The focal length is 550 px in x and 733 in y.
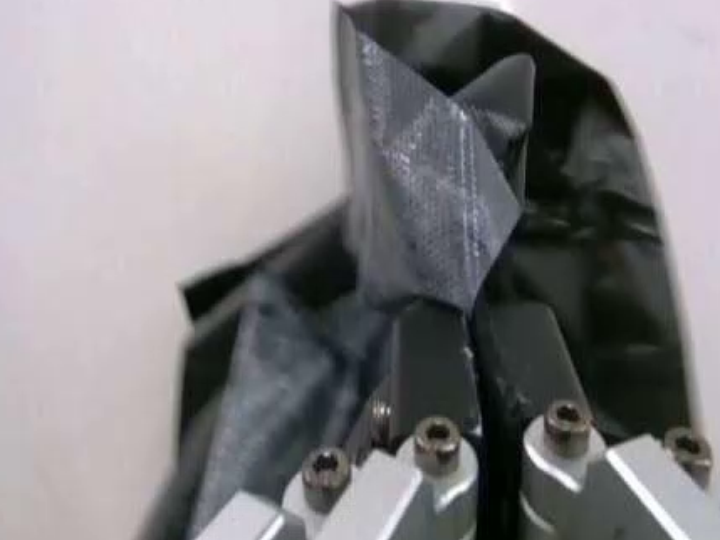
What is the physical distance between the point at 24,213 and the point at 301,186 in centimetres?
22.4

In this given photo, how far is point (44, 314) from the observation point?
1.453ft

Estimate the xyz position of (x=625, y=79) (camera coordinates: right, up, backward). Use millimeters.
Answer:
(170, 91, -336)

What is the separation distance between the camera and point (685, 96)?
328 mm

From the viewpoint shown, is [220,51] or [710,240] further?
[220,51]

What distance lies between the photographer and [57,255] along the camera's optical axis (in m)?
0.438

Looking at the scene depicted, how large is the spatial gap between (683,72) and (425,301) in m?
0.295

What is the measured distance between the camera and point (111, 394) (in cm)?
43.3

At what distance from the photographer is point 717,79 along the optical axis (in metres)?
0.323

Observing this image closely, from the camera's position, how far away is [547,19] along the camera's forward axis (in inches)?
13.64

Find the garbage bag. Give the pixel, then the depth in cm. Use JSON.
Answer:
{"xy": [428, 198], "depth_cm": 12.6}

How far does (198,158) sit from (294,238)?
3.55 inches

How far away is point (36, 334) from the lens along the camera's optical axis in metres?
0.445

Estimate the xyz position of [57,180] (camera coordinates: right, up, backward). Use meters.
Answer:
(-0.229, 0.051, -0.435)

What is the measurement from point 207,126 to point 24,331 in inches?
7.70

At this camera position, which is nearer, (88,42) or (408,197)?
(408,197)

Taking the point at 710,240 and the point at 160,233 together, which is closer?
the point at 710,240

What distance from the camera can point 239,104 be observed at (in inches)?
15.72
